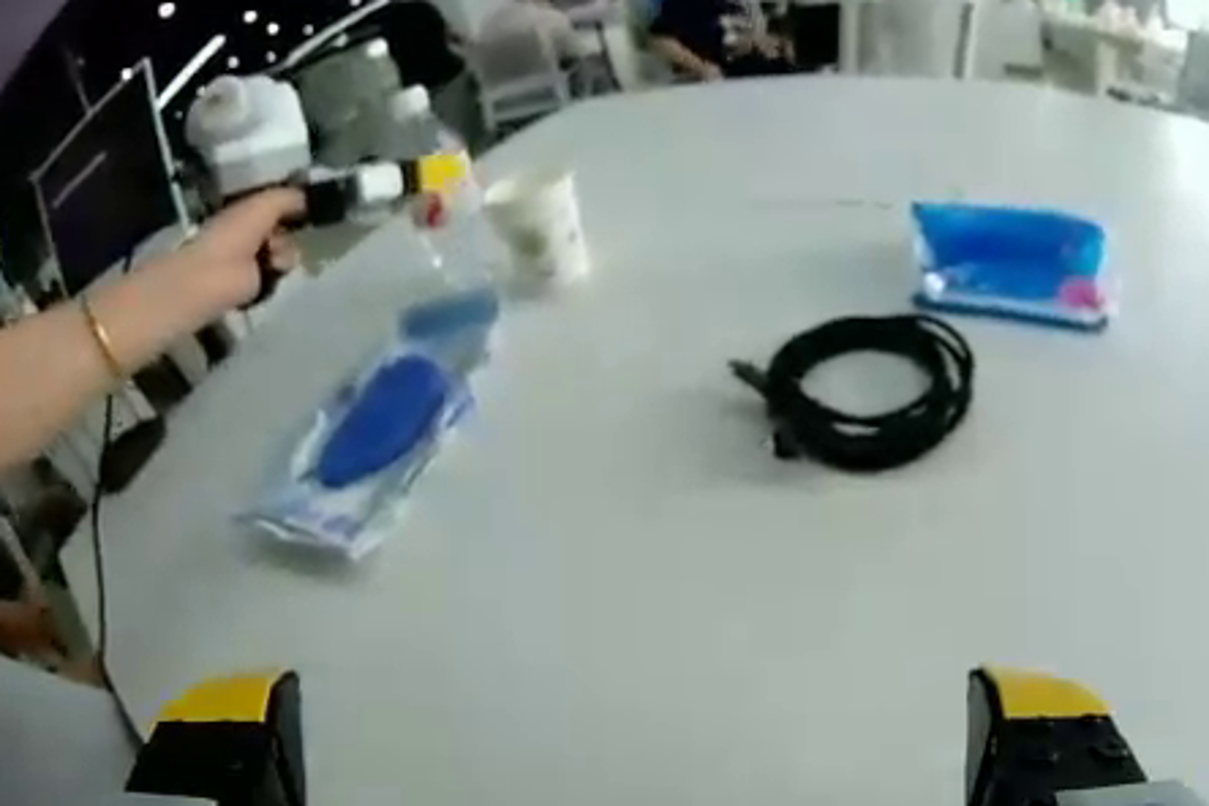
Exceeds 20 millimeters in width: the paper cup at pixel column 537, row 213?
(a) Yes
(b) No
a

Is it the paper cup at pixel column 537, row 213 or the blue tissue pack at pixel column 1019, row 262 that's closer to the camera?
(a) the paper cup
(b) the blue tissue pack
b

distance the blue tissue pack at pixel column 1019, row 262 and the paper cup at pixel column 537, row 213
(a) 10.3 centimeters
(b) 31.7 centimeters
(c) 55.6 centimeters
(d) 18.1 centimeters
b

